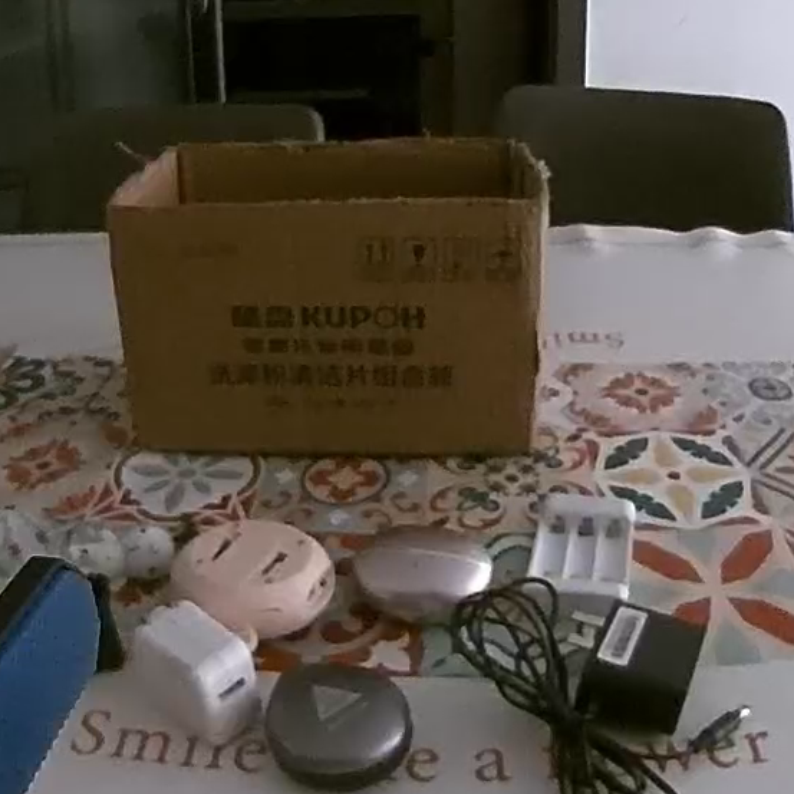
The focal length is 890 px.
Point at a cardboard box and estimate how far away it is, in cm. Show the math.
Location: (303, 295)
Edge pixels: (117, 297), (539, 297)
Size in pixels = 539 - 117 = 422 px
Actual size ≈ 22.0 cm
Distance = focal length · actual size / size in pixels = 890 · 22.0 / 422 = 46.4 cm
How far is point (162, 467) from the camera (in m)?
0.479
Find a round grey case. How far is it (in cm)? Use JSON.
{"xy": [336, 722], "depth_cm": 28.8}
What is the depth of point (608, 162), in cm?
103.0
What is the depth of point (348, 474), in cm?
48.0
